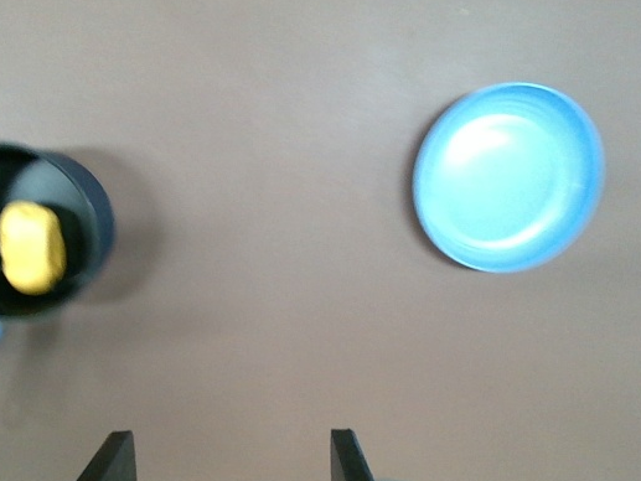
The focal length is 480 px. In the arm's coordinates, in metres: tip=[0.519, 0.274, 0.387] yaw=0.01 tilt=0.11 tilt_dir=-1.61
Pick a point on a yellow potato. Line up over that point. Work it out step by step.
Yellow potato: at (30, 231)
Where the gripper would land: (251, 248)
Gap right in the picture ~ -0.221 m
Gap up in the picture ~ 0.029 m
Picture right, in the arm's axes = (cos(yaw), sin(yaw)) = (cos(0.01), sin(0.01)) = (1.000, 0.010)
Picture up, in the arm's axes = (-sin(yaw), cos(yaw)) = (-0.010, 1.000)
Move = gap right * picture right + gap up * picture up = -0.221 * (1.000, 0.010) + 0.029 * (-0.010, 1.000) = (-0.221, 0.027) m
Goal = tip + move = (0.519, 0.274) + (-0.221, 0.027) = (0.298, 0.301) m
Distance to move = sqrt((-0.221)**2 + 0.027**2) = 0.223 m
Lined up to begin with (within 0.02 m)? 0.223 >= 0.02, so no
